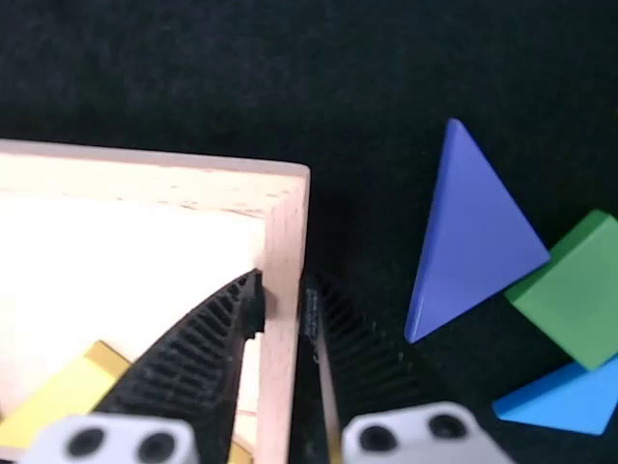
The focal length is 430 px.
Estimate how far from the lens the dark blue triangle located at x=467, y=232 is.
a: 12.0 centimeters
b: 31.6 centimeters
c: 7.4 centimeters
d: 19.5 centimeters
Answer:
a
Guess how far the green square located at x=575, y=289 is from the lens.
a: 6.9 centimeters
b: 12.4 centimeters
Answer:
b
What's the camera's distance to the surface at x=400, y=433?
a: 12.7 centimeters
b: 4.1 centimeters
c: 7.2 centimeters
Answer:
c
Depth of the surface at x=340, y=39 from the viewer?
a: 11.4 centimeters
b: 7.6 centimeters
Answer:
a
